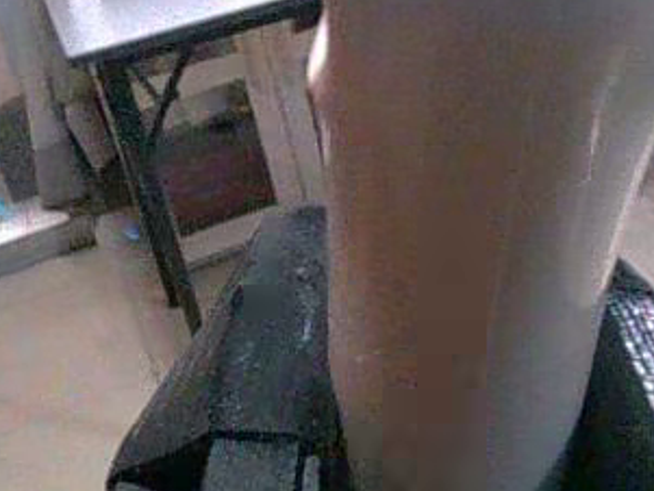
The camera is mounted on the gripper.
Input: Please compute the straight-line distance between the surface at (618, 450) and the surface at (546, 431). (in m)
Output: Roughly 0.005 meters.
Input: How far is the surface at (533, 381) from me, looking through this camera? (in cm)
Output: Roughly 6.3 centimeters.
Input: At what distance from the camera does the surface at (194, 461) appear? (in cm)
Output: Roughly 6.5 centimeters.
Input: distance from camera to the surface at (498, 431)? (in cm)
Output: Roughly 6.4 centimeters.
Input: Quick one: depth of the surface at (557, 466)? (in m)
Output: Roughly 0.069 meters.
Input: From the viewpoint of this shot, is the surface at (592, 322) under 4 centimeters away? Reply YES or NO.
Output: NO.
